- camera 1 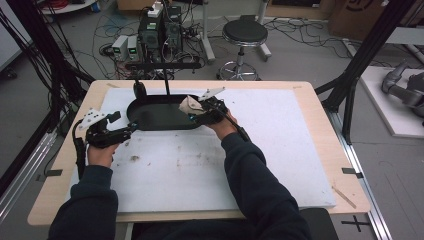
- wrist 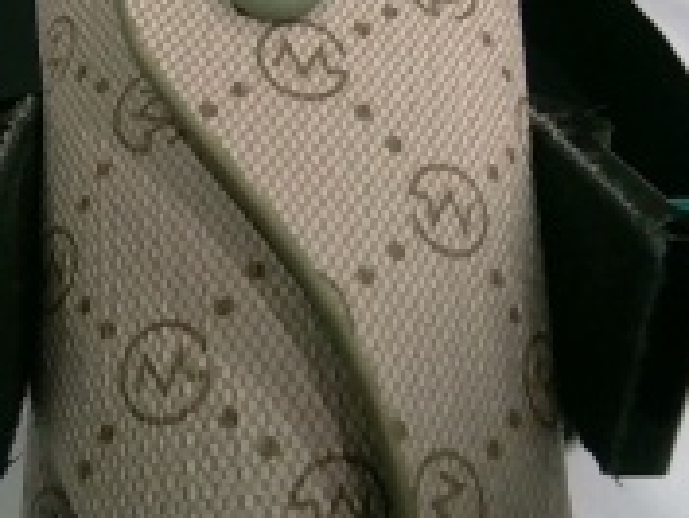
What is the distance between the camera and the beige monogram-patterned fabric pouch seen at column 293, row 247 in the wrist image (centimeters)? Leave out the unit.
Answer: 8.1
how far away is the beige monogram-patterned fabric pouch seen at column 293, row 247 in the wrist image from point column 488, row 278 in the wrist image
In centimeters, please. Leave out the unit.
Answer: 2.2
